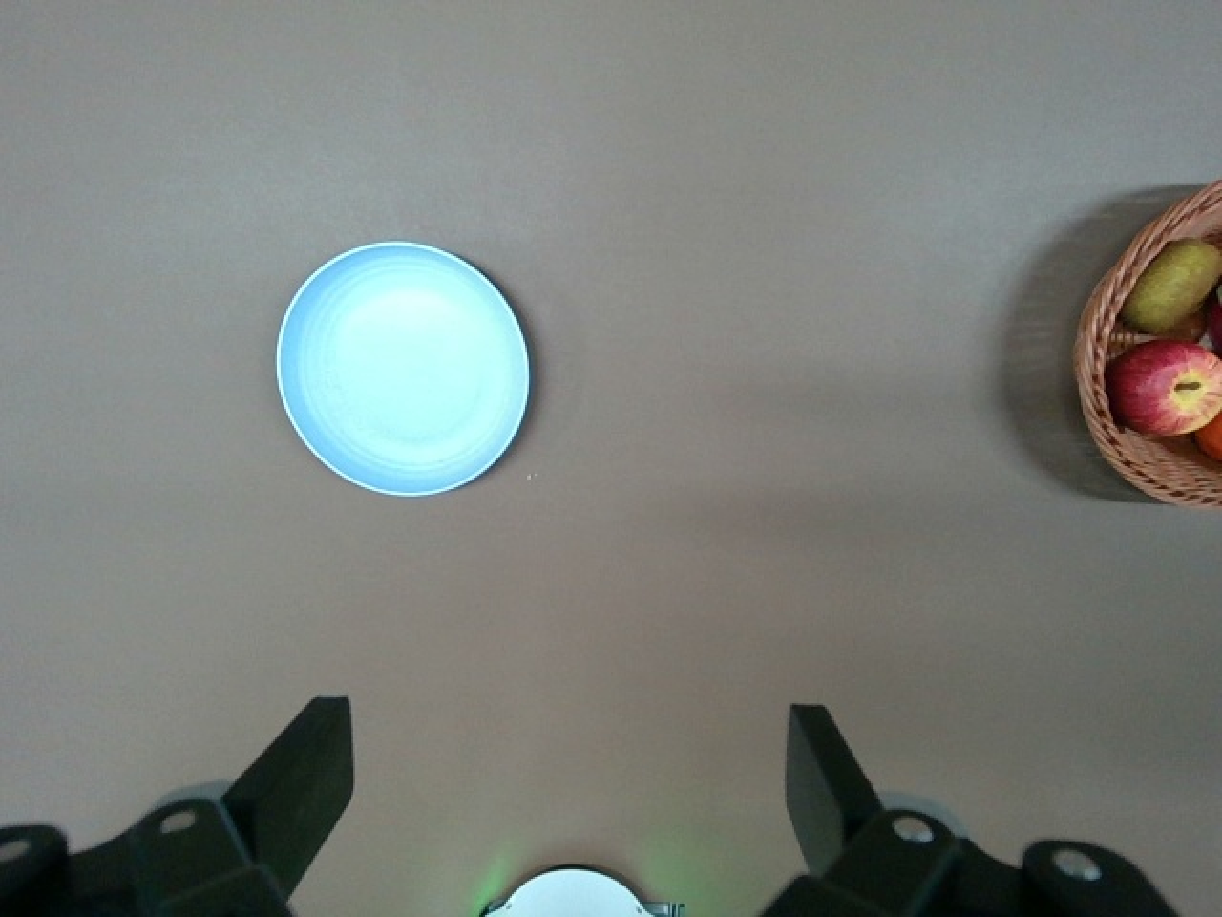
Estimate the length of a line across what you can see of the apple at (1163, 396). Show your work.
Actual size ≈ 7.1 cm
Opposite edges: (1163, 339), (1163, 436)
Size in pixels = 436 - 339 = 97 px
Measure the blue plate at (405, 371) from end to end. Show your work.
Actual size ≈ 19.9 cm
Opposite edges: (402, 241), (402, 495)
Size in pixels = 495 - 241 = 254 px
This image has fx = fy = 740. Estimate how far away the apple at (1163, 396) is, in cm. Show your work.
Distance from the camera = focal length * actual size / size in pixels = 740 * 7.1 / 97 = 54.2 cm
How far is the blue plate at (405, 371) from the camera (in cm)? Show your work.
Distance from the camera = focal length * actual size / size in pixels = 740 * 19.9 / 254 = 58.0 cm
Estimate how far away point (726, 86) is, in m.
0.550
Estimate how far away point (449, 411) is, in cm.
60.2
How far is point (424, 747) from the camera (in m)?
0.682
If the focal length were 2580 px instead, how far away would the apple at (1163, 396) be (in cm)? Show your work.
Distance from the camera = focal length * actual size / size in pixels = 2580 * 7.1 / 97 = 188.8 cm
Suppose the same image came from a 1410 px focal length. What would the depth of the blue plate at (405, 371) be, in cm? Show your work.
Distance from the camera = focal length * actual size / size in pixels = 1410 * 19.9 / 254 = 110.5 cm
